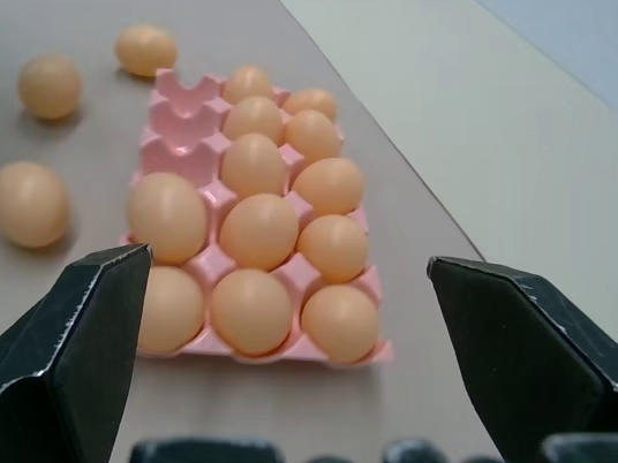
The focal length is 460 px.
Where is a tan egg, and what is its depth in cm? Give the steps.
Pixel: (28, 196)
Endpoints: (29, 162), (29, 247)
Apparent size = 247 - 162 = 85 px
Real size ~ 4.5 cm
Distance from the camera = focal length * real size / apparent size = 460 * 4.5 / 85 = 24.4 cm
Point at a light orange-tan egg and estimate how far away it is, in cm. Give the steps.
Pixel: (250, 303)
Endpoints: (221, 280), (282, 341)
Apparent size = sqrt((282 - 221)**2 + (341 - 280)**2) = 86 px
Real size ~ 4.0 cm
Distance from the camera = focal length * real size / apparent size = 460 * 4.0 / 86 = 21.4 cm
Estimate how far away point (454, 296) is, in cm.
9.2
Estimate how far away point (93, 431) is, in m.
0.067
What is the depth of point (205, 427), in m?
0.205
